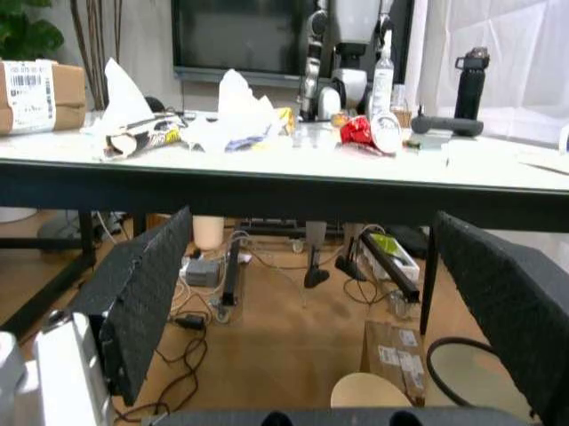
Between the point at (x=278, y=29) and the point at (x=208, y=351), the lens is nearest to the point at (x=208, y=351).
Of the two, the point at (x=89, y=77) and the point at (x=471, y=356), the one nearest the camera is the point at (x=471, y=356).
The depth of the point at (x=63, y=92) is 0.49 m.
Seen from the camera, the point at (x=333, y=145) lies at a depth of 0.54 m.
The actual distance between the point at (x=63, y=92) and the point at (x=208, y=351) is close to 1.01 m.
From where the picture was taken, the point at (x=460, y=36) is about 1.93 m away.
